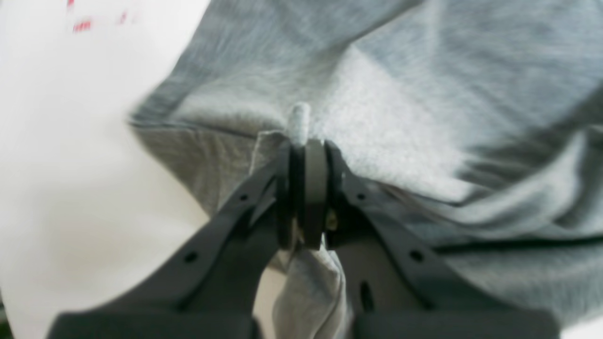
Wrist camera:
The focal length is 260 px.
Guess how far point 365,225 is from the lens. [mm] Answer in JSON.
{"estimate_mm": 77}

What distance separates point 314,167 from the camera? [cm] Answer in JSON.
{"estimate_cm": 9.7}

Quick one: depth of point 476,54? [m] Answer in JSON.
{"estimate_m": 0.178}

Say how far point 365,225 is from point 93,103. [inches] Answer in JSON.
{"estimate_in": 11.4}

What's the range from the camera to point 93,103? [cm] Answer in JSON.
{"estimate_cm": 24.3}

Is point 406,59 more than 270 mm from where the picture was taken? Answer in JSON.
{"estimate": false}

